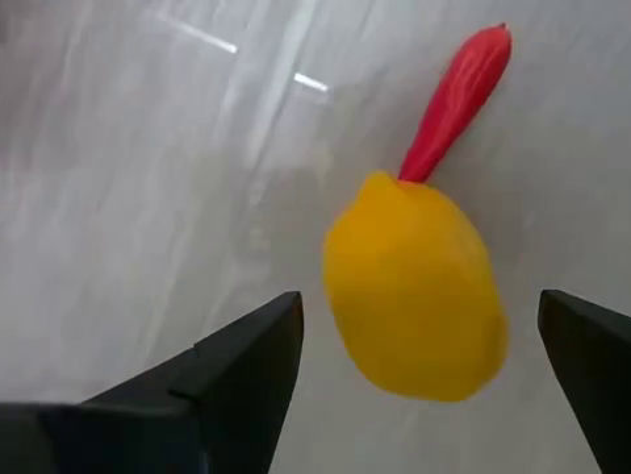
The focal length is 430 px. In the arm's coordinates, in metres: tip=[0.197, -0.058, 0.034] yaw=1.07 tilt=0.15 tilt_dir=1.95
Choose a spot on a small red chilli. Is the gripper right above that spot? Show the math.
Small red chilli: at (479, 61)
Going straight down, the gripper lands at: (418, 315)
Gap right in the image ≈ 0.021 m
Gap up in the image ≈ 0.065 m
Image right, in the arm's axes = (cos(yaw), sin(yaw)) = (cos(1.07), sin(1.07)) = (0.480, 0.877)
Image up, in the arm's axes = (-sin(yaw), cos(yaw)) = (-0.877, 0.480)
Move = gap right × image right + gap up × image up = 0.021 × (0.480, 0.877) + 0.065 × (-0.877, 0.480) = (-0.047, 0.050) m
Target = tip + move = (0.197, -0.058) + (-0.047, 0.050) = (0.150, -0.008) m
Distance to move = √((-0.047)² + 0.050²) = 0.069 m
Lined up (within 0.02 m)? 0.069 ≥ 0.02, so no
